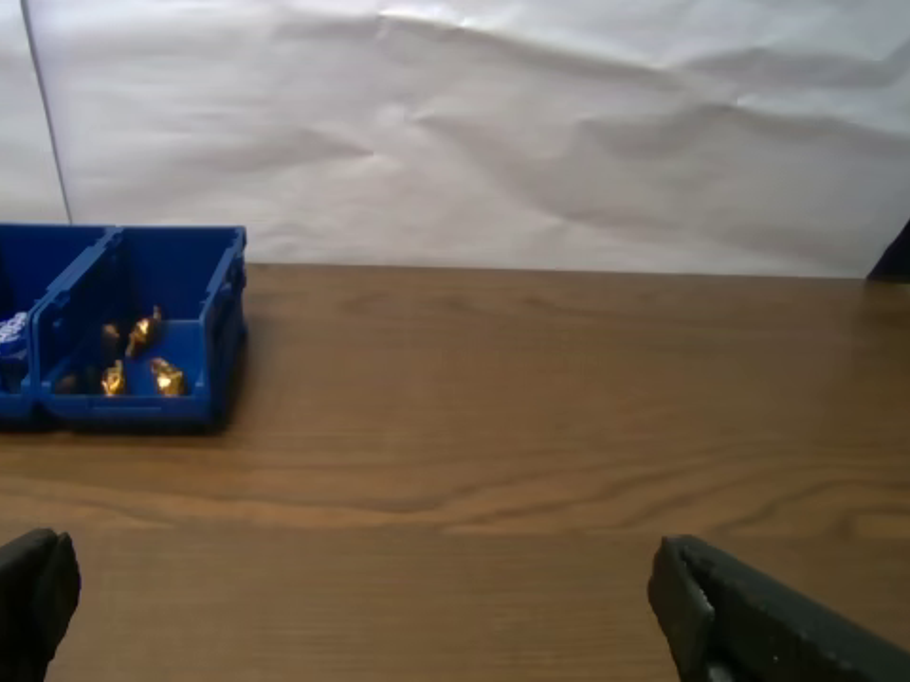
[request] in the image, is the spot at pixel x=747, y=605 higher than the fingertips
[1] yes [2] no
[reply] 2
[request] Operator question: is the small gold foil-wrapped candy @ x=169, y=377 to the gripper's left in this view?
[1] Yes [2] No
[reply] 1
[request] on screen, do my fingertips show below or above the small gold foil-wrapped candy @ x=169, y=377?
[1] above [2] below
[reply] 2
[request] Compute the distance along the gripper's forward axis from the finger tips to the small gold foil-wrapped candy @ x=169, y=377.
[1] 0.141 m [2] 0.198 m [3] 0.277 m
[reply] 3
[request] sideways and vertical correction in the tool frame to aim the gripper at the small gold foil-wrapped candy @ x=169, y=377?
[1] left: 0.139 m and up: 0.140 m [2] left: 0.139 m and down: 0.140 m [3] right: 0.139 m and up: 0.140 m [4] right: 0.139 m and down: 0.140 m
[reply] 2
